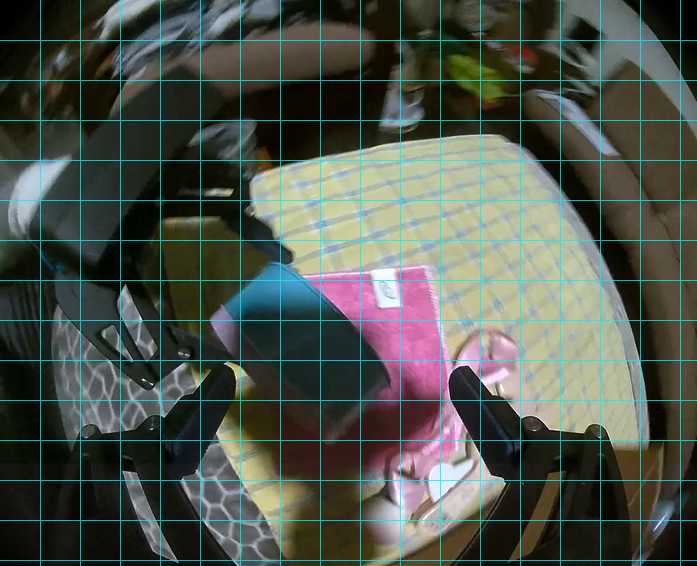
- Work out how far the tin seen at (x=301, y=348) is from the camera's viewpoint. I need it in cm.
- Roughly 10.2 centimeters.
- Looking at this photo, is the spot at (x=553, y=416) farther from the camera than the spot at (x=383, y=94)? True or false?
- false
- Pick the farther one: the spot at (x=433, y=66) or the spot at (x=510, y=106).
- Farther: the spot at (x=433, y=66)
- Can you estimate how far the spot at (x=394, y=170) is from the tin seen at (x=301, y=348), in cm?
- ~24.3 centimeters
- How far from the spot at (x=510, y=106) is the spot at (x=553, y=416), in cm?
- Roughly 101.5 centimeters in a straight line.
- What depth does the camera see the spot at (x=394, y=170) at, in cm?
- About 27.4 centimeters from the camera.
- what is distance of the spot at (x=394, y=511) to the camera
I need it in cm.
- The depth is 15.5 centimeters.
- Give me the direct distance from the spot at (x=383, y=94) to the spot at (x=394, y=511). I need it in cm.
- I get 92.7 centimeters.
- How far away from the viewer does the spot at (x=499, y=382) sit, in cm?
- Around 19.9 centimeters.
